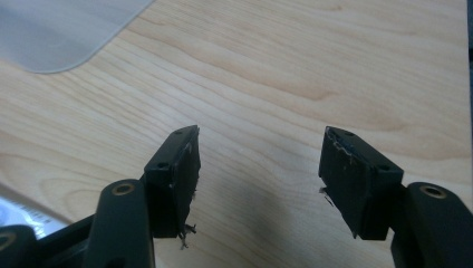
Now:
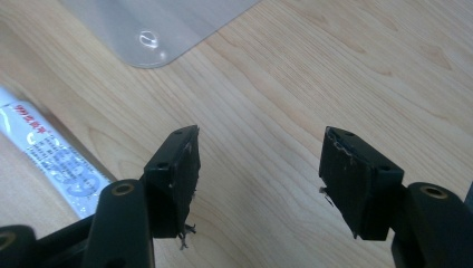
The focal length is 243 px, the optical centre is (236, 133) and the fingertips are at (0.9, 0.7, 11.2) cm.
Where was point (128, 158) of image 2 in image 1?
[54, 174]
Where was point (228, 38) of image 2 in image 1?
[151, 19]
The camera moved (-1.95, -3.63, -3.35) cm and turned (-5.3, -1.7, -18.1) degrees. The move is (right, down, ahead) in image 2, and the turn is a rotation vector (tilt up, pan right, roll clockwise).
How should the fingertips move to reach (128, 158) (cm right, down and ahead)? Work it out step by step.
In image 1: (54, 174)
Lens distortion: small
Without the rotation = (54, 174) rotated by (5.3, 1.7, 18.1) degrees = (65, 95)
Shift in x = 65 − 128 = -63 px
Pixels from centre = 65 − 236 = -171 px
Depth = (focal length × move right − pixels from centre × move ahead) ÷ shift = (243 × (-1.95) − (-171) × (-3.35)) ÷ (-63) = (-473.85 − 572.85) ÷ (-63) = -1046.7 ÷ (-63) = 16.6 cm
Right of the camera = (x − centre x) × depth ÷ focal length = (128 − 236) × 16.6 ÷ 243 = -7.4 cm
Down from the camera = (y − centre y) × depth ÷ focal length = (158 − 133) × 16.6 ÷ 243 = 1.7 cm
From the fingertips = (right, down, depth) − fingertips = (-7.4, 1.7, 16.6) − (0.9, 0.7, 11.2) = (-8.3, 1.0, 5.4) cm
Would closing now pinch that exact spot? no
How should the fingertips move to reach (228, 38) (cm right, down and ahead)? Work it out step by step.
In image 1: (151, 19)
Lens distortion: small
Without the rotation = (151, 19) rotated by (5.3, 1.7, 18.1) degrees = (199, -30)
Shift in y = -30 − 38 = -68 px
Pixels from centre = -30 − 133 = -163 px
Depth = (focal length × move down − pixels from centre × move ahead) ÷ shift = (243 × (-3.63) − (-163) × (-3.35)) ÷ (-68) = (-882.09 − 546.05) ÷ (-68) = -1428.14 ÷ (-68) = 21.0 cm
Right of the camera = (x − centre x) × depth ÷ focal length = (228 − 236) × 21.0 ÷ 243 = -0.7 cm
Down from the camera = (y − centre y) × depth ÷ focal length = (38 − 133) × 21.0 ÷ 243 = -8.2 cm
From the fingertips = (right, down, depth) − fingertips = (-0.7, -8.2, 21.0) − (0.9, 0.7, 11.2) = (-1.6, -8.9, 9.8) cm
Would closing now pinch that exact spot? no
